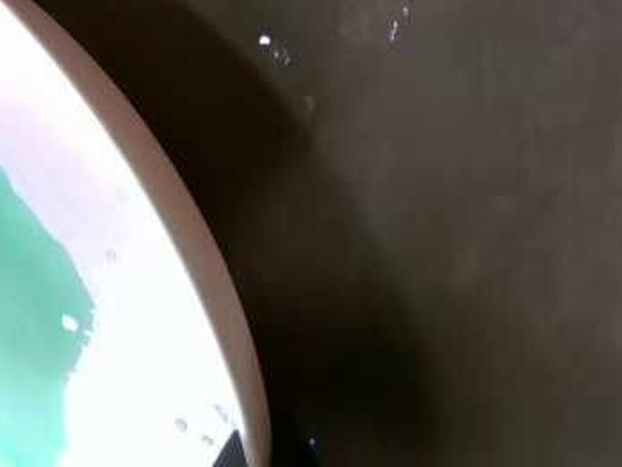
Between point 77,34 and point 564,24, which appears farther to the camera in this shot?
point 77,34

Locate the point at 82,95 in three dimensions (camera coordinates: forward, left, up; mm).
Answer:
(87, 35, 21)

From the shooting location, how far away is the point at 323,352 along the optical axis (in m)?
0.089

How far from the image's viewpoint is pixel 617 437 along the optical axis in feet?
0.255

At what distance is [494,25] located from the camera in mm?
69

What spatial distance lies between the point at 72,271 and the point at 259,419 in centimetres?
4.5

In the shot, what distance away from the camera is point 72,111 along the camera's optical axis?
9.1cm

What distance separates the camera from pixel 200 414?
0.334 feet

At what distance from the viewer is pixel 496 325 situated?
7.9 centimetres

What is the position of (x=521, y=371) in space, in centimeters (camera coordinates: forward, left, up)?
(7.9, -2.8, -1.9)

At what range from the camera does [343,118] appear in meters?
0.078

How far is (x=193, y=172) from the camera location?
89 mm

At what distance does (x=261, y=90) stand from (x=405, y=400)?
50mm

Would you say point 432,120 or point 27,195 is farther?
point 27,195

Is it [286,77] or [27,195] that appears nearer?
[286,77]

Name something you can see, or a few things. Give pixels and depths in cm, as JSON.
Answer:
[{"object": "plate", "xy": [113, 391], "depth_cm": 10.9}]

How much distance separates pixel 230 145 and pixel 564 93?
0.044m
